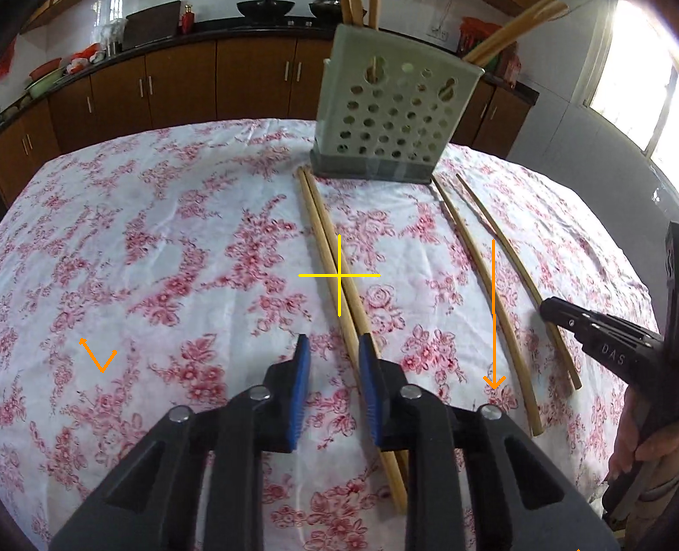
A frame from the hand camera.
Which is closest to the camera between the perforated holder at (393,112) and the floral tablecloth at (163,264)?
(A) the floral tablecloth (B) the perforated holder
(A) the floral tablecloth
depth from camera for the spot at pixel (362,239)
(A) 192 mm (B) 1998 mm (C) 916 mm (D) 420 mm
(A) 192 mm
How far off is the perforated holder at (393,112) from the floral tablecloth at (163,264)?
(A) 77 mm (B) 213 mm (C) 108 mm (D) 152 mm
(B) 213 mm
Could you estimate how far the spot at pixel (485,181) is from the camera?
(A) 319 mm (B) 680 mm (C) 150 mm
(A) 319 mm
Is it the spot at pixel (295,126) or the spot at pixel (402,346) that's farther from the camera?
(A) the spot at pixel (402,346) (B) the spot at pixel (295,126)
(B) the spot at pixel (295,126)
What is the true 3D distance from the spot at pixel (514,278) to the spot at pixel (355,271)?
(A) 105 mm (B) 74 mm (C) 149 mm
(C) 149 mm
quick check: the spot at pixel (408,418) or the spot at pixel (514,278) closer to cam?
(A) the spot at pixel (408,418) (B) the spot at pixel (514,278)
(A) the spot at pixel (408,418)
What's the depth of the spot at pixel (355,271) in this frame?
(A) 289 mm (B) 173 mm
(B) 173 mm
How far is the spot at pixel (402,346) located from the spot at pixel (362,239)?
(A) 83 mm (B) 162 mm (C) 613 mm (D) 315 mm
(A) 83 mm
